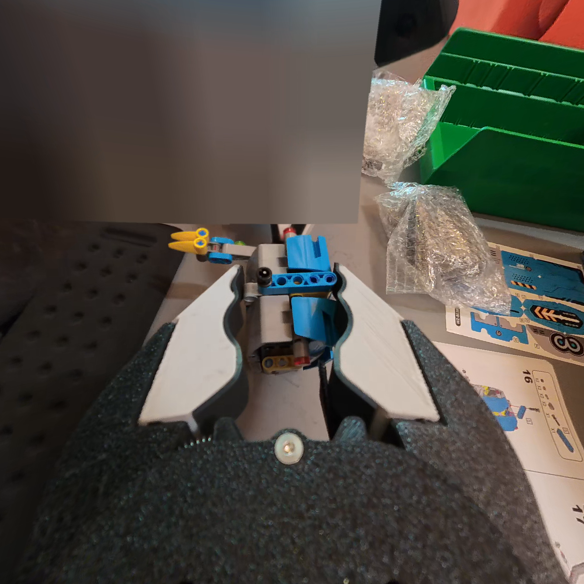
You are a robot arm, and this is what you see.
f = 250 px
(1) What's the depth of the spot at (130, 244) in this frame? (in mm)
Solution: Around 236mm.
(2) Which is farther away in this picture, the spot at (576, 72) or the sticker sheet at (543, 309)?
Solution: The spot at (576, 72).
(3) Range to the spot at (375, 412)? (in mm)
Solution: Around 63mm.
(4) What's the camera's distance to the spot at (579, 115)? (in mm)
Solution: Around 357mm.
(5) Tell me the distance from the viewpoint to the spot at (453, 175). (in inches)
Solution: Around 10.7in.
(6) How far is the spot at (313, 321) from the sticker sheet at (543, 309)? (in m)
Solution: Around 0.302m.
